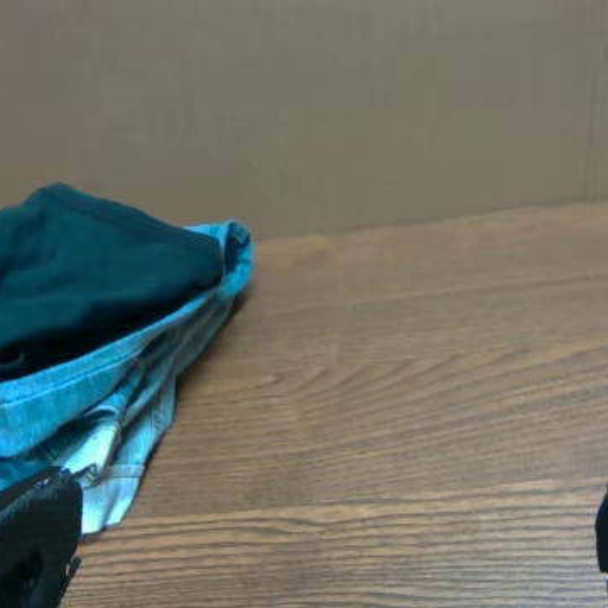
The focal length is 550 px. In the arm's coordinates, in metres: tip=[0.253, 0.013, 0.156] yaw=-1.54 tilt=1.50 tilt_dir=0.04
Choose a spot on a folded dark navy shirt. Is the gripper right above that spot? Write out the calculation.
Folded dark navy shirt: at (24, 277)
Going straight down, the gripper lands: below the image
Offset right in the image ≈ -0.196 m
Offset up in the image ≈ 0.221 m
Image right, in the arm's axes = (cos(yaw), sin(yaw)) = (cos(-1.54), sin(-1.54)) = (0.031, -1.000)
Image up, in the arm's axes = (-sin(yaw), cos(yaw)) = (1.000, 0.031)
Move = offset right · image right + offset up · image up = -0.196 · (0.031, -1.000) + 0.221 · (1.000, 0.031) = (0.215, 0.203) m
Target = tip + move = (0.253, 0.013) + (0.215, 0.203) = (0.468, 0.216) m
Length of the move = √(0.215² + 0.203²) = 0.296 m
Lined up (within 0.02 m)? 0.296 ≥ 0.02, so no
